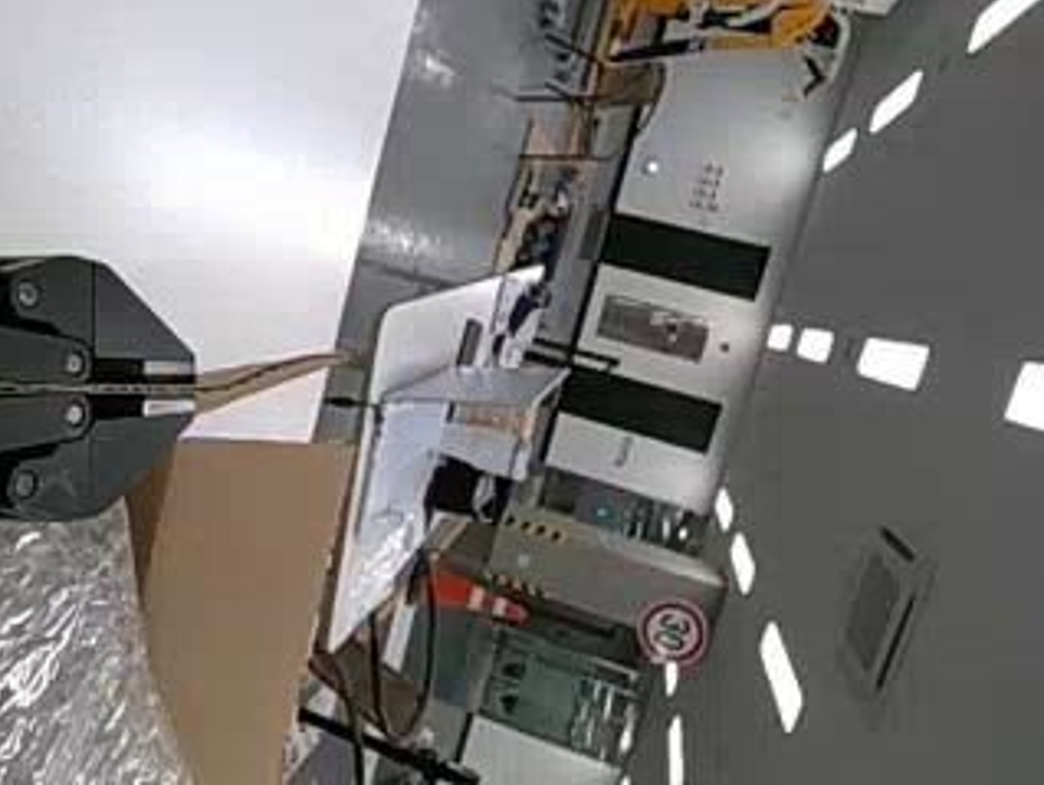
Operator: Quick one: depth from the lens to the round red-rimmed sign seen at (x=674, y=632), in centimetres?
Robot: Approx. 481.5 centimetres.
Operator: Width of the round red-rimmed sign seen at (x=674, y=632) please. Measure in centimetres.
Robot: Approx. 45.8 centimetres.
